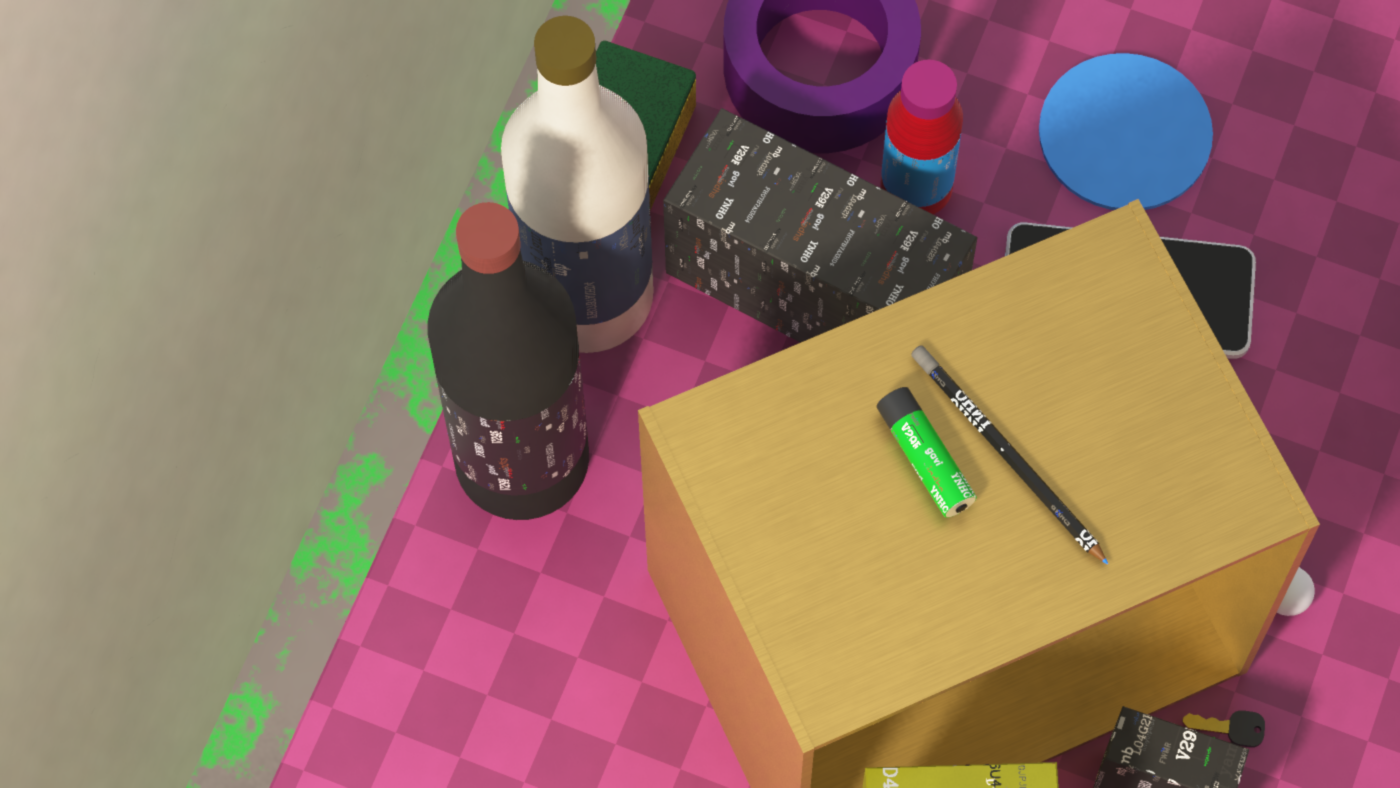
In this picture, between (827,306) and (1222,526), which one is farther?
(827,306)

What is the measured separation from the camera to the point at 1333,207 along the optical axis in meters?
1.927

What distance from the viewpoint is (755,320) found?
1.902 meters

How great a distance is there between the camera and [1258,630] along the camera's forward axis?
5.737 ft

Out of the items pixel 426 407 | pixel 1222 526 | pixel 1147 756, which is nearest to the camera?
pixel 1222 526

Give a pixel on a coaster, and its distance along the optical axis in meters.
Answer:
[1125, 131], 1.942 meters

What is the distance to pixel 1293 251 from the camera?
1.917 meters

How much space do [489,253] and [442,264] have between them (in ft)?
3.449

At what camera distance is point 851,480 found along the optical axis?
5.285 feet

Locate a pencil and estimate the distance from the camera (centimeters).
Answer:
(1008,452), 160.8 centimeters

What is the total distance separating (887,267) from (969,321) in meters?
0.170

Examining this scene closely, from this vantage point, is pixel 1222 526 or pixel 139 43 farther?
pixel 139 43

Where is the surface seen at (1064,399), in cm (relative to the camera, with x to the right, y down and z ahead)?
(17.8, 0.3, 162.6)

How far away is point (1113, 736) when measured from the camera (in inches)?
67.73

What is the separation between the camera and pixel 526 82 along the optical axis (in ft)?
8.839

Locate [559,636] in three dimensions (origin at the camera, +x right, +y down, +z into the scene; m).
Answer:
(-0.077, 0.133, 1.832)

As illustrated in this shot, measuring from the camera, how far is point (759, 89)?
190.4 centimetres

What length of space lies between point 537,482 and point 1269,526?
417 millimetres

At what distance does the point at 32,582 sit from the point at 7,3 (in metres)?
0.461
